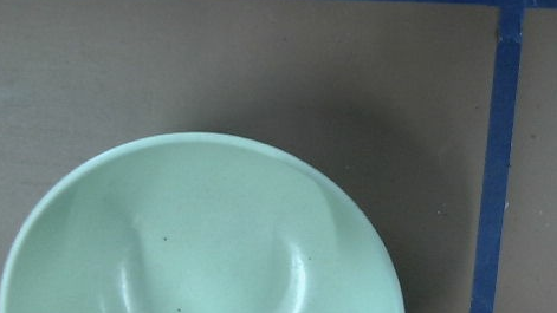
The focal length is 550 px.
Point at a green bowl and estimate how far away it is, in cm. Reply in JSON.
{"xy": [207, 234], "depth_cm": 22.7}
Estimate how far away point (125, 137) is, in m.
0.23
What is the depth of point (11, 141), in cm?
22.9
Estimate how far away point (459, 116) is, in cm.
22.1
